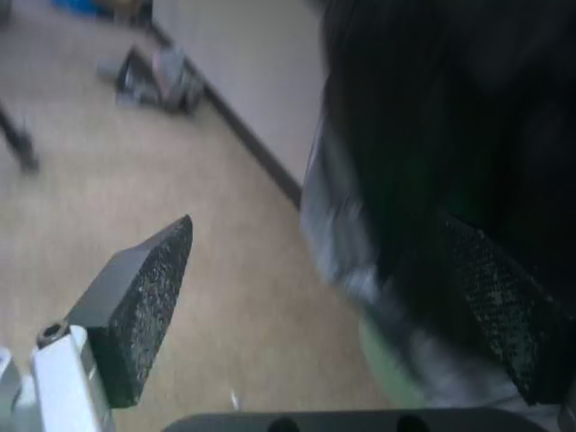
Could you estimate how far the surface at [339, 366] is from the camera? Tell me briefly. The surface at [339, 366] appears at a camera distance of 54.9cm.
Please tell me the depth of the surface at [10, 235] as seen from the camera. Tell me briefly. The depth of the surface at [10, 235] is 49.7cm.
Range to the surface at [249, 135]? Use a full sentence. Relative to the camera, the surface at [249, 135] sits at a depth of 106.2cm.
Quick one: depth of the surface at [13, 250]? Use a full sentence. In this image, the depth of the surface at [13, 250] is roughly 48.0cm.
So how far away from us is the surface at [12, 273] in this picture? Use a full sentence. The z-distance from the camera to the surface at [12, 273] is 45.3cm.
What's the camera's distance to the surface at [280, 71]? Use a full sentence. Seen from the camera, the surface at [280, 71] lies at a depth of 89.0cm.
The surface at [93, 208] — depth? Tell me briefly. The surface at [93, 208] sits 60.7cm from the camera.
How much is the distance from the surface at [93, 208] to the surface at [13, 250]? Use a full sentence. The surface at [93, 208] and the surface at [13, 250] sit about 14.6cm from each other.
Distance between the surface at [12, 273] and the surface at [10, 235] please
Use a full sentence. In the real scene, the surface at [12, 273] and the surface at [10, 235] are separated by 7.7cm, point to point.
